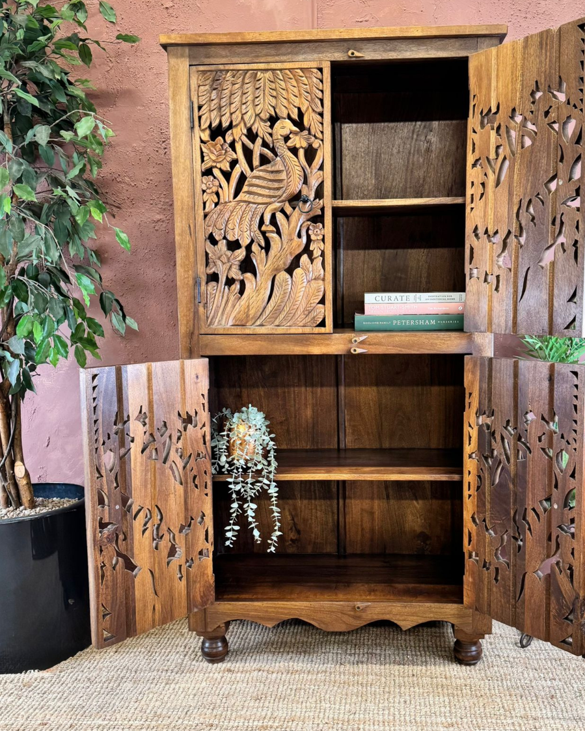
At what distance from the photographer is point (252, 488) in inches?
91.6

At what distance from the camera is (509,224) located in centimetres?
191

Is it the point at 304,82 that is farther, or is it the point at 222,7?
the point at 222,7

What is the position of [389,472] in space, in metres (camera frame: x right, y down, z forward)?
(0.33, 0.37, 2.17)

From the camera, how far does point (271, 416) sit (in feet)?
8.42

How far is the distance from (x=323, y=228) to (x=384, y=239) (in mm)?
452

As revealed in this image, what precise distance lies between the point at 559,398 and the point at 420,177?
107 centimetres

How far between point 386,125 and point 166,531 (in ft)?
5.46

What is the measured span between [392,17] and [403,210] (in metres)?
0.79

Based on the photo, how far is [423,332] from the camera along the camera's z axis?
2.11m

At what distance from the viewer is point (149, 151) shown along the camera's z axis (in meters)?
2.62

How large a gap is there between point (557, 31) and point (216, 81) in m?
1.03

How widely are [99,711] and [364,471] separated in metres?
1.11

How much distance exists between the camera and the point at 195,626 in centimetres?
219

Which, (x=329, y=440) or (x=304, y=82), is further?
(x=329, y=440)

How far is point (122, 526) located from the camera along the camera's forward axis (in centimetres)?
193

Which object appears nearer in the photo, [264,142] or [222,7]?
[264,142]

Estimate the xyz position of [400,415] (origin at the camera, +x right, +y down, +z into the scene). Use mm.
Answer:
(429, 199, 2526)

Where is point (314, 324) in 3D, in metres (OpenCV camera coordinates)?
(0.07, -0.13, 2.12)

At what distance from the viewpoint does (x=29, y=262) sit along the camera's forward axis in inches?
95.5

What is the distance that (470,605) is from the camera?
2062 mm
